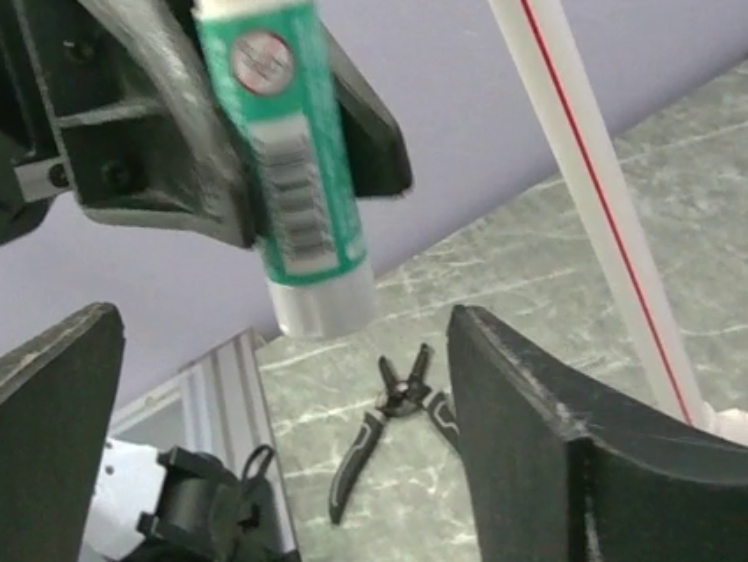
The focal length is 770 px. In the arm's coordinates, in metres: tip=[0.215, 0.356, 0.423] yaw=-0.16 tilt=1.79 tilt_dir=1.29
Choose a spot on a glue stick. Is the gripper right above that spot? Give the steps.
Glue stick: pixel (286, 125)
Where the gripper would land: (285, 323)
Error right in the image ≈ 0.021 m
Error up in the image ≈ 0.000 m
Image right, in the arm's axes = (cos(yaw), sin(yaw)) = (cos(-0.16), sin(-0.16)) = (0.987, -0.159)
Image up, in the arm's axes = (-sin(yaw), cos(yaw)) = (0.159, 0.987)
Move = error right * image right + error up * image up = 0.021 * (0.987, -0.159) + 0.000 * (0.159, 0.987) = (0.021, -0.003) m
Target = tip + move = (0.215, 0.356) + (0.021, -0.003) = (0.236, 0.353) m
Distance to move = sqrt(0.021^2 + (-0.003)^2) = 0.021 m
Lined up (within 0.02 m)? 0.021 >= 0.02, so no
